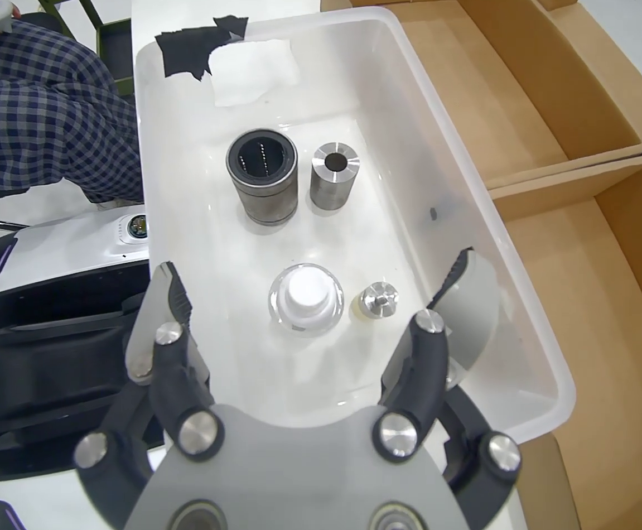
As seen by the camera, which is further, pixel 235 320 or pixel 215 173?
pixel 215 173

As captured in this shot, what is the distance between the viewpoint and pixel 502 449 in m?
0.071

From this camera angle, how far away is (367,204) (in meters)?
0.259

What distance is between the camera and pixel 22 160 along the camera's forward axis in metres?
0.349

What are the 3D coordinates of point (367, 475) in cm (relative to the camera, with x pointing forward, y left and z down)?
(5.4, -0.9, 4.2)

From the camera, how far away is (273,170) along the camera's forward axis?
21.3 centimetres

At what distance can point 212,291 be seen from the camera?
9.00 inches

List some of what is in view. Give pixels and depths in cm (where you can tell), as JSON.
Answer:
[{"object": "white cap", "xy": [305, 298]}, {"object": "steel cylinder", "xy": [335, 175], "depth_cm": 20.6}, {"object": "black linear bearing", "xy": [262, 175]}]

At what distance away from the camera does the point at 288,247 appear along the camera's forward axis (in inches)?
9.63

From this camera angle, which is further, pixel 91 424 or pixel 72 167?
pixel 91 424

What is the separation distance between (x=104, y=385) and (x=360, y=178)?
23.20 inches

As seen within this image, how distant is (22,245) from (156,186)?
564 millimetres

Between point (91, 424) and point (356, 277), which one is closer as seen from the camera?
point (356, 277)

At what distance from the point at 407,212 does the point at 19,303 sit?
2.279ft

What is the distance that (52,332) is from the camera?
0.470 m

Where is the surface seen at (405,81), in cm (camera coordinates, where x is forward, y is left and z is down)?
(18.8, -6.3, -13.7)

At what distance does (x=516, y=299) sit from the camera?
0.147 metres

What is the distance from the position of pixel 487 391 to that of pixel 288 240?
19.3 cm
